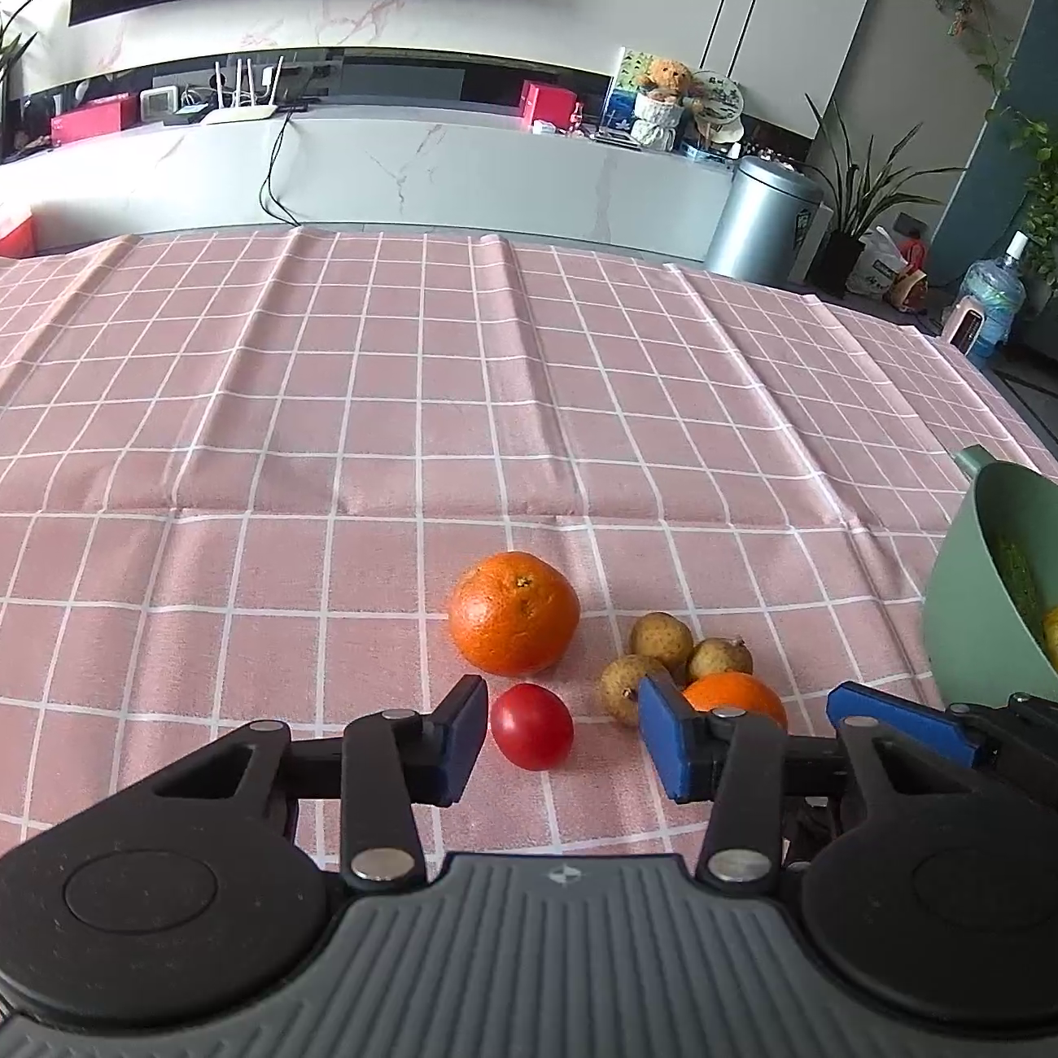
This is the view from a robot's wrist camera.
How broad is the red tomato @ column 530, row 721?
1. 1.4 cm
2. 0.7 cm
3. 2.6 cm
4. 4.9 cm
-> 3.
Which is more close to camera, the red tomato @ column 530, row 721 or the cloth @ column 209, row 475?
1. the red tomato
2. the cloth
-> 1.
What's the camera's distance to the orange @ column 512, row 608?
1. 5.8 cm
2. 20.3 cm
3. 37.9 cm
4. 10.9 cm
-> 2.
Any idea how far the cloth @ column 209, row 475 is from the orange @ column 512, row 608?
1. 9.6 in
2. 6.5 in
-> 2.
